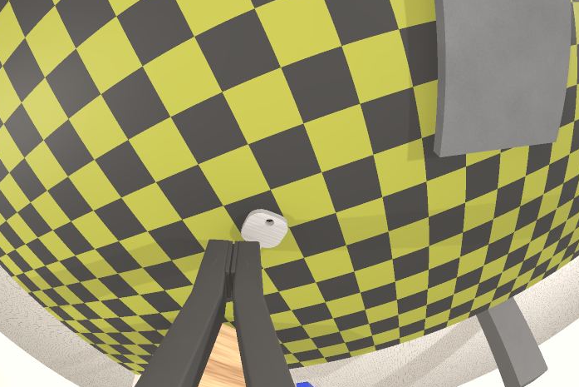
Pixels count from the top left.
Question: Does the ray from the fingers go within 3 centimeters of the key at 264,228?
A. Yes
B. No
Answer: A

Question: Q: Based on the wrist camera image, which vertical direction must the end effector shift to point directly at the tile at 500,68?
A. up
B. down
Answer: A

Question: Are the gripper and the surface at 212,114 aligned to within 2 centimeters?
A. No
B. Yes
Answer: A

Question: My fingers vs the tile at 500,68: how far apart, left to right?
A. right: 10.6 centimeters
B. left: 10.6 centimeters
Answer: A

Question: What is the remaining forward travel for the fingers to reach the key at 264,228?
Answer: 0.9 centimeters

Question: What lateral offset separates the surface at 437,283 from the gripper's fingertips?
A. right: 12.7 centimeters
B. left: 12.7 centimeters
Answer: A

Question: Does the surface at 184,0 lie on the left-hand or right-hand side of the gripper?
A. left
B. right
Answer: A

